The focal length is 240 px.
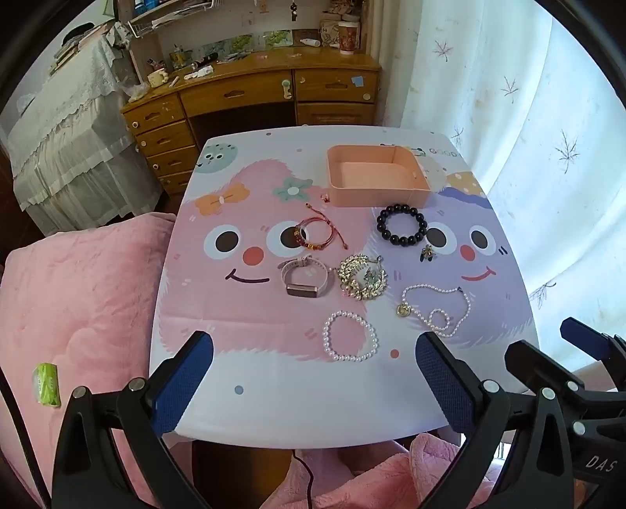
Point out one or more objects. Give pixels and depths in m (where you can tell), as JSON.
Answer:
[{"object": "empty pink box", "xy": [376, 178], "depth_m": 0.438}, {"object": "wooden desk", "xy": [254, 94], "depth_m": 0.778}, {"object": "black bead bracelet", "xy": [402, 224]}, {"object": "pink blanket", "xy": [78, 313]}, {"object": "pink watch band", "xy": [304, 276]}, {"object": "red string bracelet", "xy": [315, 232]}]

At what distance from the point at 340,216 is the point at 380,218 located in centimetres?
6.7

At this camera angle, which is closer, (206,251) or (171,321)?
(171,321)

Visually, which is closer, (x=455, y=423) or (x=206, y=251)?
(x=455, y=423)

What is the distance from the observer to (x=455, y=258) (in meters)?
0.357

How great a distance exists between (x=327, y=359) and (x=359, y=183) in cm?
31.8

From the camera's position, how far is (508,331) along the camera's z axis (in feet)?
0.957

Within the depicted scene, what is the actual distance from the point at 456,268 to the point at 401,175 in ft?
0.716

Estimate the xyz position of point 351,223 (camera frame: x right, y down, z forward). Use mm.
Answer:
(65, -70, 391)

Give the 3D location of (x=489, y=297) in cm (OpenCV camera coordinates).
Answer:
(29.8, 5.3, 32.1)

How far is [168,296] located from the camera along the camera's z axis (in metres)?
0.340

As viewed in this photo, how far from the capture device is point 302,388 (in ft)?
0.915

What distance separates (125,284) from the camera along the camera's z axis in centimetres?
50.0

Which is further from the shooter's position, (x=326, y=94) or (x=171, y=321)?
(x=326, y=94)

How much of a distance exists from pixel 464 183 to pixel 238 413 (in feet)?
1.996

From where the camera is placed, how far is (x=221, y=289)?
1.129 feet

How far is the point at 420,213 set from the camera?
38.4 centimetres

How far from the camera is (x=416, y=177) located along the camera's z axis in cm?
40.9
